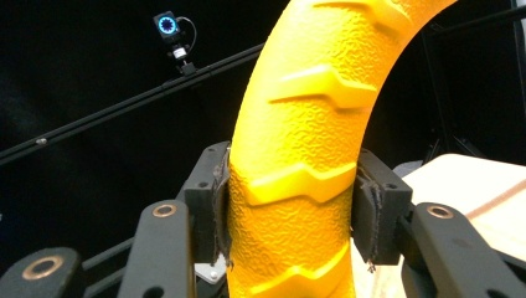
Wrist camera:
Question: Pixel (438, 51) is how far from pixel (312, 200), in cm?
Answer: 145

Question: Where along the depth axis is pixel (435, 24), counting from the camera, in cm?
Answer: 119

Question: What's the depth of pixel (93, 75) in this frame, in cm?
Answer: 99

